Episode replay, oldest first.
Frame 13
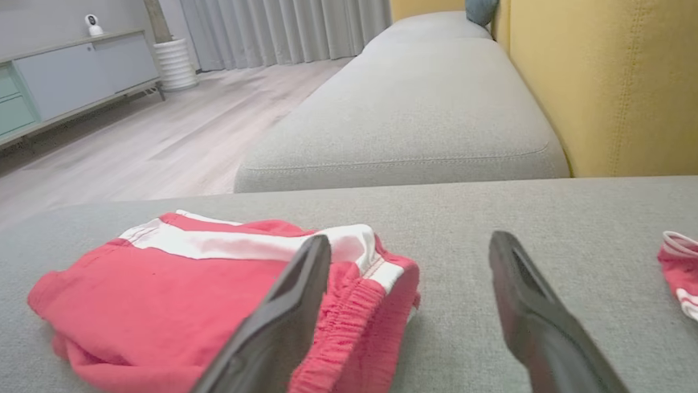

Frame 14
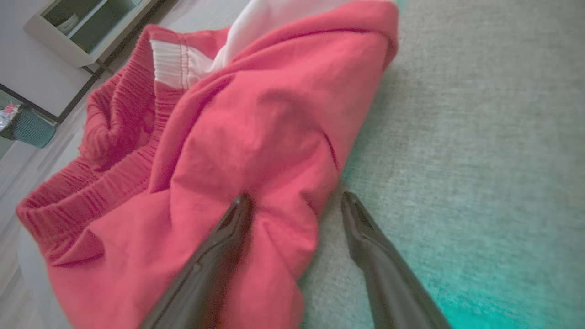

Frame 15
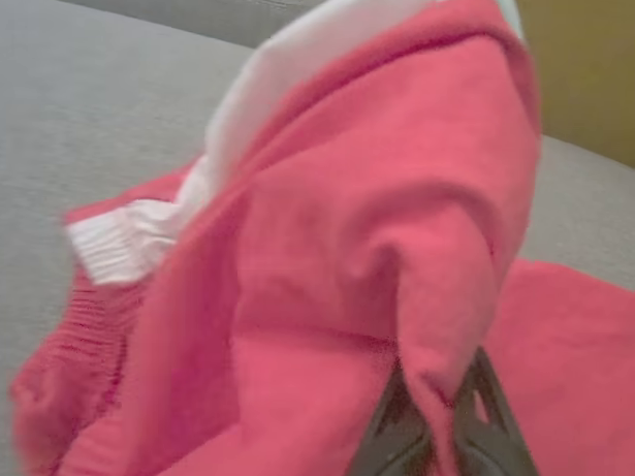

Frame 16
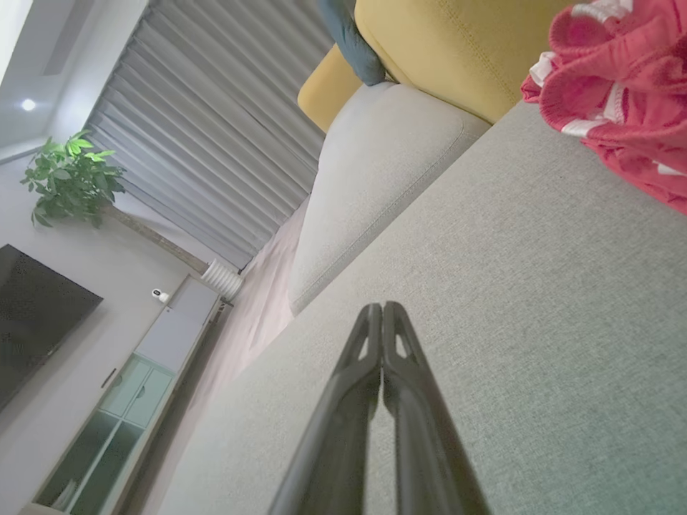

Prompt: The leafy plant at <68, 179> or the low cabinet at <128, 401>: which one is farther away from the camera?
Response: I think the leafy plant.

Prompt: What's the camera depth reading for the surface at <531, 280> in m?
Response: Approximately 0.210 m.

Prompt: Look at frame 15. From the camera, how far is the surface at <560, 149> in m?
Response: Depth: 0.408 m.

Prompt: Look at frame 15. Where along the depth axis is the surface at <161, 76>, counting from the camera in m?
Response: 0.341 m, roughly.

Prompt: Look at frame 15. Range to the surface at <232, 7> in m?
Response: About 0.515 m.

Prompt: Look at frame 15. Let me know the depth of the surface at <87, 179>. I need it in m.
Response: 0.265 m from the camera.

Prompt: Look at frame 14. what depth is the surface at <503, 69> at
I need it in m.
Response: Maybe 0.088 m.

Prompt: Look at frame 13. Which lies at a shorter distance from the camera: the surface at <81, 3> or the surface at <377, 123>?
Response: The surface at <377, 123> is the nearer one.

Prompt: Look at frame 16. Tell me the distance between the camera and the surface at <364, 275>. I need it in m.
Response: It's 0.419 m away.

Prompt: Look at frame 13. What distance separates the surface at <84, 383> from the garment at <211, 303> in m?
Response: Close to 0.093 m.

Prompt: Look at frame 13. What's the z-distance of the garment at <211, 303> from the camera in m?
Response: Somewhere near 0.262 m.

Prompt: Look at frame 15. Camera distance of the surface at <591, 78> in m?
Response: Close to 0.418 m.

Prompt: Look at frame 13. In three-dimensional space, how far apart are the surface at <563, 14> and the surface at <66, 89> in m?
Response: 2.632 m or so.

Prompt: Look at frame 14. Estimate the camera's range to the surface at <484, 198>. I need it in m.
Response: Around 0.074 m.

